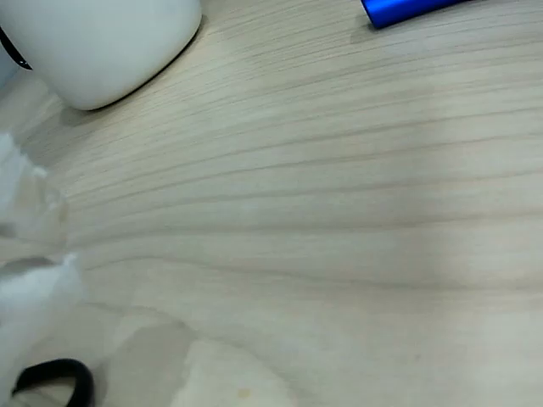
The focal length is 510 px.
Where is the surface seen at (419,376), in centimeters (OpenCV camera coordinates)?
(2.1, 2.7, 7.9)

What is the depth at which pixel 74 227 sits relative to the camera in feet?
0.57

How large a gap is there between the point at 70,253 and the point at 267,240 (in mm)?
85

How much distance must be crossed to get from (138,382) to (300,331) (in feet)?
0.14

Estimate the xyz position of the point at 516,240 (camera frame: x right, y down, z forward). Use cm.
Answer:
(4.1, 0.5, 8.6)

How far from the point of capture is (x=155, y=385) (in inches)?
4.14

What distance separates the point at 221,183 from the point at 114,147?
0.273 feet

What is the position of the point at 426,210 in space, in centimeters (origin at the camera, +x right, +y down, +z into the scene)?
(2.7, -0.1, 10.2)

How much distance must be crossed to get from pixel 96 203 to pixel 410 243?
12.5 centimetres

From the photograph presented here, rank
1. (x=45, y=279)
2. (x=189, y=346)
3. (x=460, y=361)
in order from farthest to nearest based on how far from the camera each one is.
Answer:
(x=45, y=279), (x=189, y=346), (x=460, y=361)

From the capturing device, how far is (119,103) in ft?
0.78

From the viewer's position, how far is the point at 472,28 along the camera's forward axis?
0.13 meters

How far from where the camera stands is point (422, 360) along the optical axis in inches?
3.19

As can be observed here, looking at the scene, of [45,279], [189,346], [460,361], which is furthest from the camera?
[45,279]

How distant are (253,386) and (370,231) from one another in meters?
0.04

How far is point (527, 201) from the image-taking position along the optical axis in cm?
9.0

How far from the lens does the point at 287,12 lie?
0.20m

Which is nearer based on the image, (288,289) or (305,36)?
(288,289)

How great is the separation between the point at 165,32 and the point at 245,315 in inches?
6.29

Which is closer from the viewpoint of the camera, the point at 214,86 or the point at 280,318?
the point at 280,318

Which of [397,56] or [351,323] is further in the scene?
[397,56]

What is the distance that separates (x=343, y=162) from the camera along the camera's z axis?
0.405 feet

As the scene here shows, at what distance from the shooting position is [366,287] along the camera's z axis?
3.81 inches
